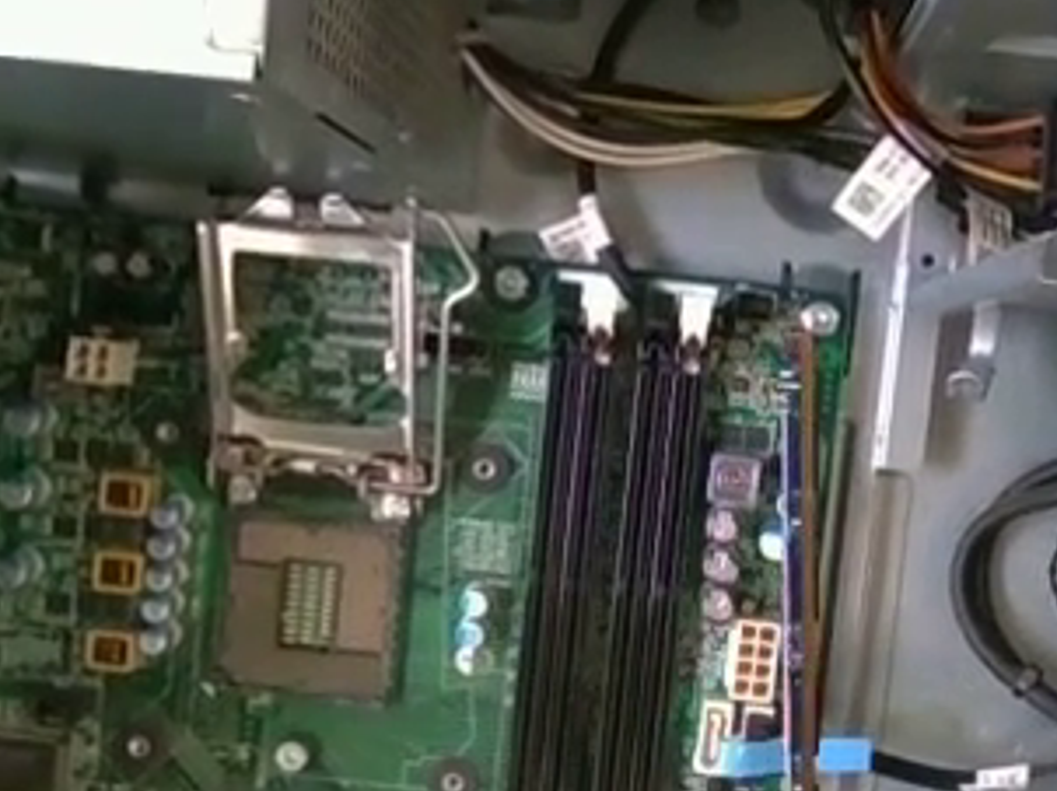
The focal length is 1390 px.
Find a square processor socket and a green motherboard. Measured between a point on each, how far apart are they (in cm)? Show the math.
Square processor socket: pixel (313, 582), depth ≈ 32.5 cm
Green motherboard: pixel (197, 694), depth ≈ 32.8 cm
Offset across the image ≈ 3.9 cm
Depth offset = 32.8 - 32.5 = 0.3 cm
Total distance = sqrt(offset across the image^2 + depth offset^2) = sqrt(3.9^2 + 0.3^2) = 3.9 cm
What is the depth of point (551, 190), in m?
0.330
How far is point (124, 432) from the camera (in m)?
0.324
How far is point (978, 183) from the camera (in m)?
0.293
